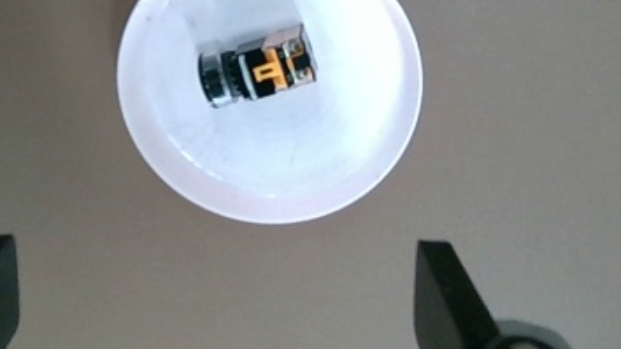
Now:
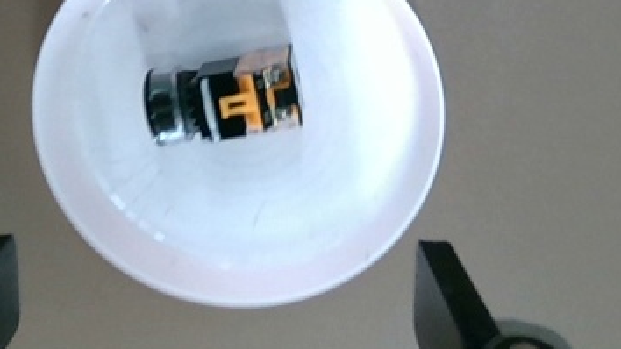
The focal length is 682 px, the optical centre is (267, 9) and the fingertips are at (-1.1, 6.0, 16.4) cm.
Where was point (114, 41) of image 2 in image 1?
[172, 35]
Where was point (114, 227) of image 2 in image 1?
[188, 174]
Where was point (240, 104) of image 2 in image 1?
[268, 71]
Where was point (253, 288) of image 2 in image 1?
[295, 209]
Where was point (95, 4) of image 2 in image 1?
[155, 10]
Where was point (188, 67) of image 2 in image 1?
[228, 48]
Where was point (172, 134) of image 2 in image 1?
[222, 98]
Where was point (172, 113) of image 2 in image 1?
[220, 83]
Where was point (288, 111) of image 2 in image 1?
[304, 72]
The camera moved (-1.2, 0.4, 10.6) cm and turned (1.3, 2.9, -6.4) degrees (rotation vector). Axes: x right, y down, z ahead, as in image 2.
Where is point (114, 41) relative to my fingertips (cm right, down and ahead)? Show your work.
In image 1: (172, 35)
Lens distortion: small
With the camera's turn undone = (172, 35) rotated by (-1.3, -2.9, 6.4) degrees = (133, 38)
Disparity in x = 133 - 114 = 19 px
Pixels from centre = 133 - 267 = -134 px
Depth = (focal length * move right - pixels from centre * move ahead) / disparity = (682 * (-1.2) - (-134) * 10.6) / 19 = (-818.4 - (-1420.4)) / 19 = 602 / 19 = 31.7 cm
Right of the camera = (x - centre x) * depth / focal length = (114 - 267) * 31.7 / 682 = -7.1 cm
Down from the camera = (y - centre y) * depth / focal length = (41 - 9) * 31.7 / 682 = 1.5 cm
From the fingertips = (right, down, depth) - fingertips = (-7.1, 1.5, 31.7) - (-1.1, 6.0, 16.4) = (-6.0, -4.5, 15.3) cm
Between the fingers? no
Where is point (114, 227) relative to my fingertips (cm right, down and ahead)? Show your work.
In image 1: (188, 174)
Lens distortion: small
With the camera's turn undone = (188, 174) rotated by (-1.3, -2.9, 6.4) degrees = (133, 180)
Disparity in y = 180 - 227 = -47 px
Pixels from centre = 180 - 9 = 171 px
Depth = (focal length * move down - pixels from centre * move ahead) / disparity = (682 * 0.4 - 171 * 10.6) / (-47) = (272.8 - 1812.6) / (-47) = -1539.8 / (-47) = 32.8 cm
Right of the camera = (x - centre x) * depth / focal length = (114 - 267) * 32.8 / 682 = -7.4 cm
Down from the camera = (y - centre y) * depth / focal length = (227 - 9) * 32.8 / 682 = 10.5 cm
From the fingertips = (right, down, depth) - fingertips = (-7.4, 10.5, 32.8) - (-1.1, 6.0, 16.4) = (-6.3, 4.5, 16.4) cm
Between the fingers? no
